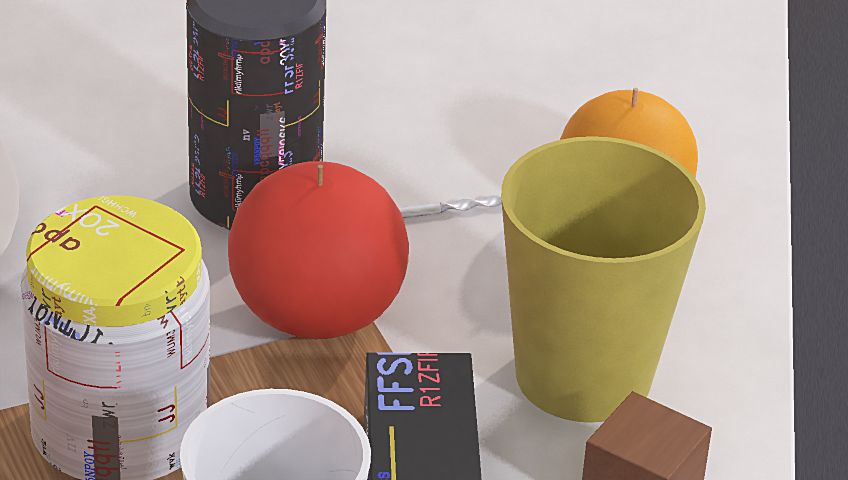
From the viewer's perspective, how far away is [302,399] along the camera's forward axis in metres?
1.022

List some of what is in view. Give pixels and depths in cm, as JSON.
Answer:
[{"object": "cup", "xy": [588, 302], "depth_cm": 111.2}, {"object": "can", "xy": [251, 95], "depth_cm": 120.8}]

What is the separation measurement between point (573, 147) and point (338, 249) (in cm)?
11.6

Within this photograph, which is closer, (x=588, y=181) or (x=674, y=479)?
(x=674, y=479)

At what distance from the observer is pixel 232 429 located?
102.5 centimetres

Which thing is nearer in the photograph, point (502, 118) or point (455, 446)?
point (455, 446)

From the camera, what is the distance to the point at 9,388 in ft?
3.840

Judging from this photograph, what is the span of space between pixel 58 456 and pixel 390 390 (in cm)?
14.6

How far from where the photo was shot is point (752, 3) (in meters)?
1.445

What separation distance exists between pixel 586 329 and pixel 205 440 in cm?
19.6

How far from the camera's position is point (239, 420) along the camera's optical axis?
1024 mm

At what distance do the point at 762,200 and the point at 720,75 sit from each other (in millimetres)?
110

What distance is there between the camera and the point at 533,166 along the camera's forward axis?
3.784ft

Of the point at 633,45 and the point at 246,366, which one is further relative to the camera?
the point at 633,45

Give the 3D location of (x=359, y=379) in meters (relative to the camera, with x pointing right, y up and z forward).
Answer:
(-0.030, -0.064, 1.182)

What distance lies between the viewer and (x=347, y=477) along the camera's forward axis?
1.023 m

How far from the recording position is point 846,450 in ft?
8.016

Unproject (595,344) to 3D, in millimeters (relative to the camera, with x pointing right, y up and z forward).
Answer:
(75, -46, 1131)
